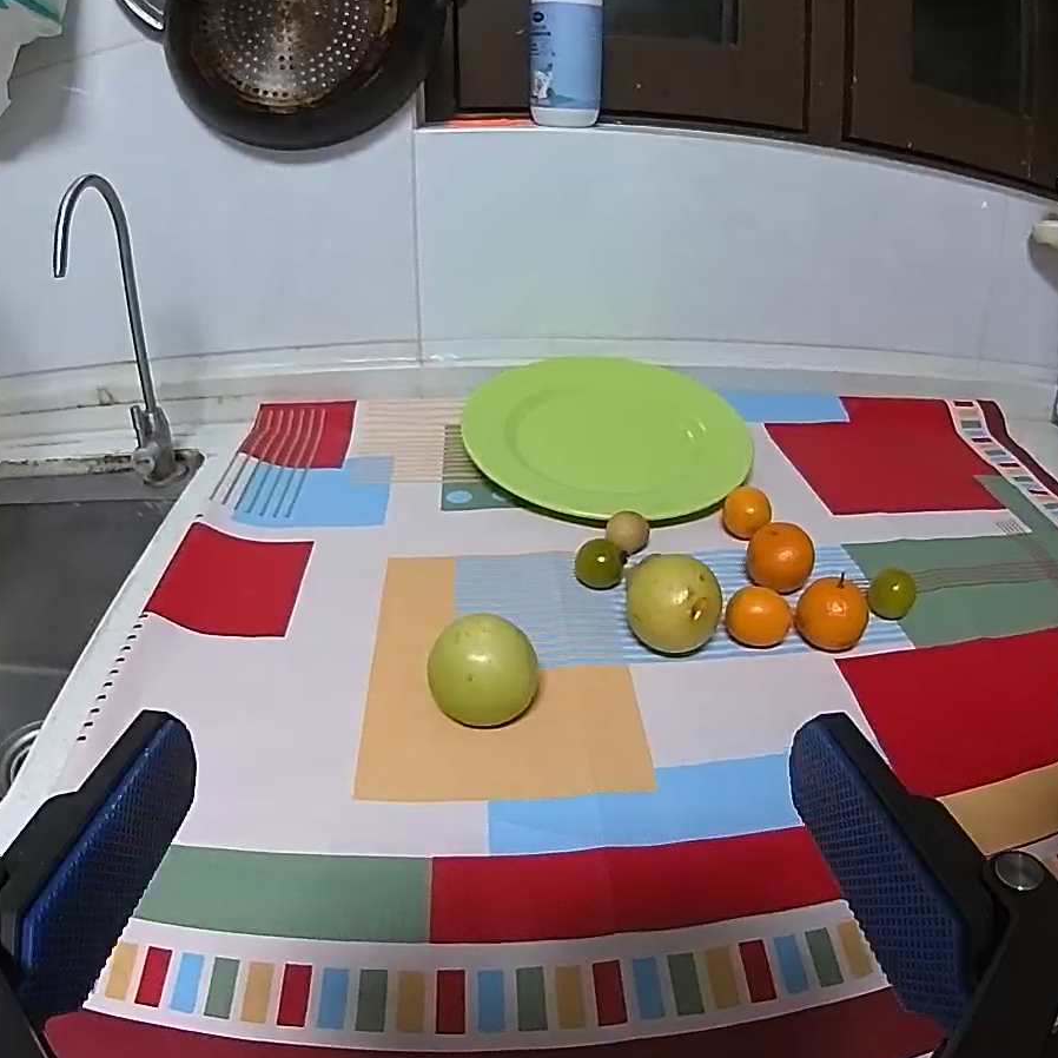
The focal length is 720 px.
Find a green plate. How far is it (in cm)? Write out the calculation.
Location: (589, 437)
Edge pixels: (461, 433), (752, 443)
Span in pixels = sqrt((752 - 461)^2 + (443 - 433)^2) = 291 px
Physical span ≈ 22.5 cm
Distance from the camera = focal length * physical span / span in pixels = 720 * 22.5 / 291 = 55.7 cm
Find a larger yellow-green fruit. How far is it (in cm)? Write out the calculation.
Location: (674, 596)
Edge pixels: (674, 555), (674, 654)
Span in pixels = 654 - 555 = 99 px
Physical span ≈ 4.9 cm
Distance from the camera = focal length * physical span / span in pixels = 720 * 4.9 / 99 = 35.6 cm
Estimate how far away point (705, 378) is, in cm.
63.7
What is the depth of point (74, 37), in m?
0.457
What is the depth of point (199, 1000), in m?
0.197
